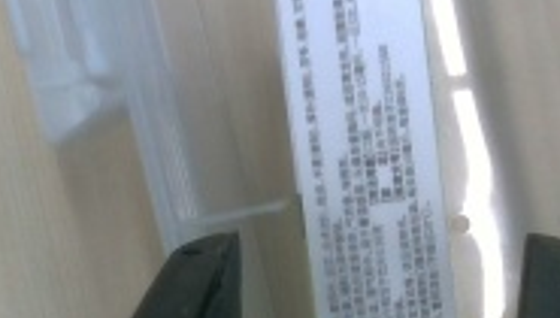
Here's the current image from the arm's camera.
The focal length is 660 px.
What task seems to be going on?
Picking up or placing a printed package

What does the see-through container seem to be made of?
It seems to be made of clear plastic.

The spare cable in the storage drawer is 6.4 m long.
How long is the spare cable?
The spare cable is 6.4 m long.

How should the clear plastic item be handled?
Gently, without squeezing hard

checking depth order, the carton @ (382, 316) or point (261, 95) nearer the camera? Reply in plain English.
The carton @ (382, 316) is in front.

Work out how far point (92, 177) is from the carton @ (382, 316). Measure in cm. Reply in plain English.
Roughly 13.1cm in a straight line.

